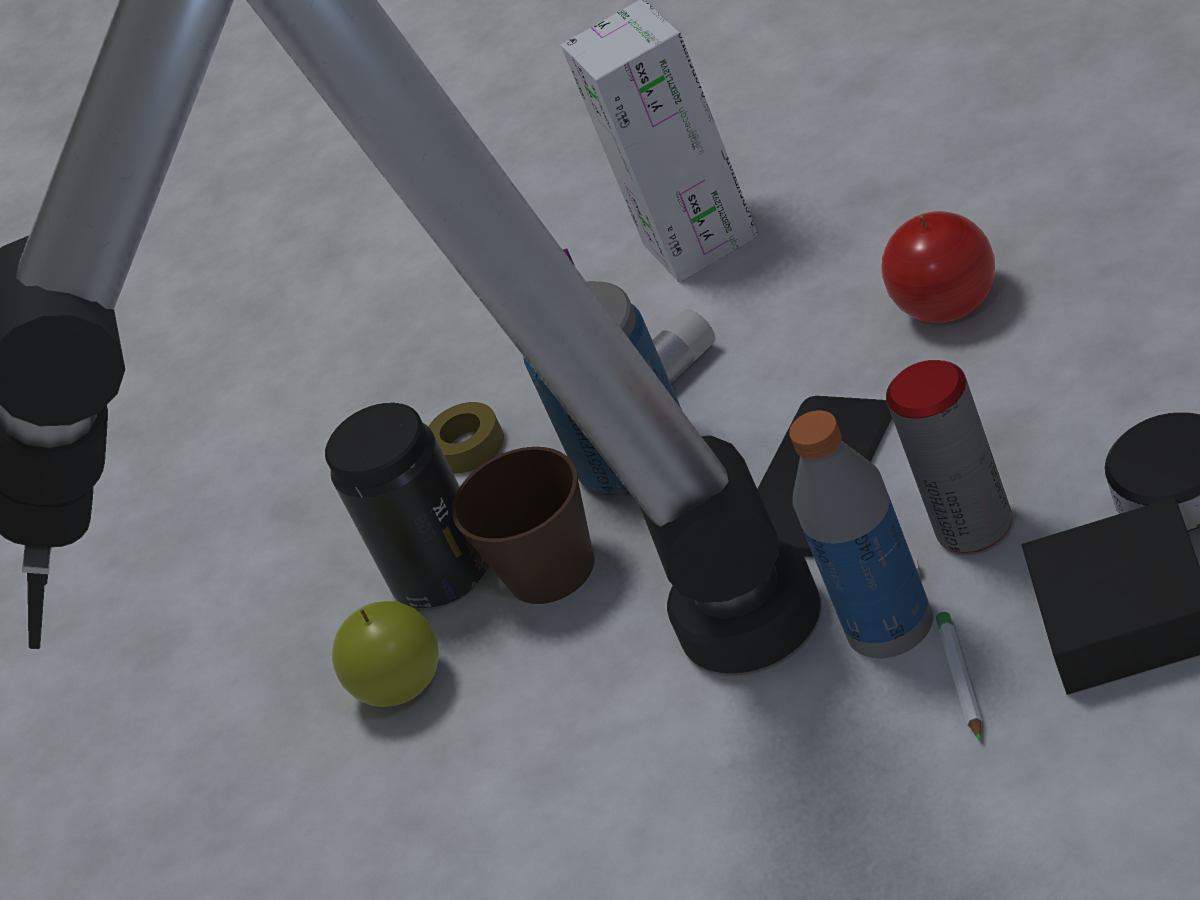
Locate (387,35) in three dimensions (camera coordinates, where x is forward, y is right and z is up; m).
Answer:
(1.764, -0.119, 0.232)

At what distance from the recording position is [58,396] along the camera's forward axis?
1739mm

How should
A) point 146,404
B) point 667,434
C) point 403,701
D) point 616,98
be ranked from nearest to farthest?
point 667,434, point 403,701, point 616,98, point 146,404

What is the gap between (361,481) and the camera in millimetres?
2144

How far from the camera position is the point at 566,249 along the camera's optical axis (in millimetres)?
2408

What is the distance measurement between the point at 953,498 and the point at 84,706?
66.0 cm

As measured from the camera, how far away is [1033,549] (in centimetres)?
202.0

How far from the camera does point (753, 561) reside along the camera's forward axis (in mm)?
2025

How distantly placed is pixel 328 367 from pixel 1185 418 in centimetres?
72.3

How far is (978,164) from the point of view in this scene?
238.8cm

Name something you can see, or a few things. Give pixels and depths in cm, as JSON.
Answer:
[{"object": "can", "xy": [949, 455], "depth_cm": 202.7}, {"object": "cup", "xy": [528, 522], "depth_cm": 222.5}]

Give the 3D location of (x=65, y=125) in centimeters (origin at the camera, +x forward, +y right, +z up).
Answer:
(286.7, -48.6, 29.5)

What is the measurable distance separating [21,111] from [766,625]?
1.153m

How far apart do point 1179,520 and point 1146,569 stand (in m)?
0.044

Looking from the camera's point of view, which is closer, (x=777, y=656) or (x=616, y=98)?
(x=777, y=656)

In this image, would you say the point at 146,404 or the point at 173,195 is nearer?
the point at 146,404

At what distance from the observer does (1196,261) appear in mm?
2227

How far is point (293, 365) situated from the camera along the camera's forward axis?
2.488 meters
